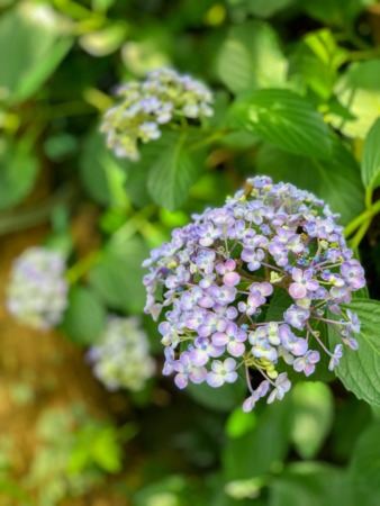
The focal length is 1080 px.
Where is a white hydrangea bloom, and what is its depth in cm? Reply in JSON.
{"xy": [153, 109], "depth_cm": 90.4}
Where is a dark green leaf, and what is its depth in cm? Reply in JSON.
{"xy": [286, 122], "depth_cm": 89.4}
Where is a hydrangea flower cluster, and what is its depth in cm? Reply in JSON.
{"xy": [253, 289], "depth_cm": 73.1}
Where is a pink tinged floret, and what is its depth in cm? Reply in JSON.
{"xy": [222, 372], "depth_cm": 72.0}
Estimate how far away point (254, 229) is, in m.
0.753
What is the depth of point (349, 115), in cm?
91.7
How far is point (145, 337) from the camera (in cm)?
130.2
